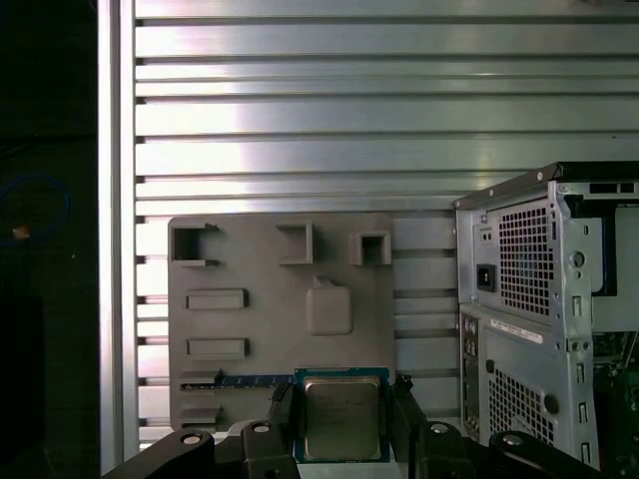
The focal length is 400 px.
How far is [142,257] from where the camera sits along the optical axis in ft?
1.292

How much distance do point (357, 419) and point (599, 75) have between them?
444 mm

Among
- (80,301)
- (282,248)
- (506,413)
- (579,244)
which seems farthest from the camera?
(80,301)

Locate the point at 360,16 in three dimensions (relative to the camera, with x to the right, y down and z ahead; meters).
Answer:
(0.044, -0.233, 0.400)

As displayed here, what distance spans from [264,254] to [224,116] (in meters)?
0.146

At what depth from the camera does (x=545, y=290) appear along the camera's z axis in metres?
0.266

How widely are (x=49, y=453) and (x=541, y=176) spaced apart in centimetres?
153.9

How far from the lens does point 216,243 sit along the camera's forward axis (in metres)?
0.386

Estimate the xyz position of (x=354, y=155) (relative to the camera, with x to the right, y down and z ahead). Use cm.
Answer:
(3.7, -9.0, 39.7)

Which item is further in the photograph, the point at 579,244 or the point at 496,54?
the point at 496,54

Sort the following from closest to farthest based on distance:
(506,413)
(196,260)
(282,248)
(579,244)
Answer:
1. (579,244)
2. (506,413)
3. (196,260)
4. (282,248)

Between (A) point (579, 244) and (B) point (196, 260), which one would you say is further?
(B) point (196, 260)

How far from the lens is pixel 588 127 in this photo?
0.402 meters

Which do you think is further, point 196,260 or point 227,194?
point 227,194

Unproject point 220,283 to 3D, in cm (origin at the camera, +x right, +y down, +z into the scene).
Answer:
(-9.5, 3.8, 38.4)

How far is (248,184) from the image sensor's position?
39.5 centimetres

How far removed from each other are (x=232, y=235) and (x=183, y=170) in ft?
0.272

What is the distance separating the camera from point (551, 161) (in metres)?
0.401

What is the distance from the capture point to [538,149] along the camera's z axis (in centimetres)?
40.0

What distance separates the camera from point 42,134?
123.6 cm

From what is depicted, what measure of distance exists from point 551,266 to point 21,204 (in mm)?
1464

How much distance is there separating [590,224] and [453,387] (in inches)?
9.00

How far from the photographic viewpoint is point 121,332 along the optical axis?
39.1cm
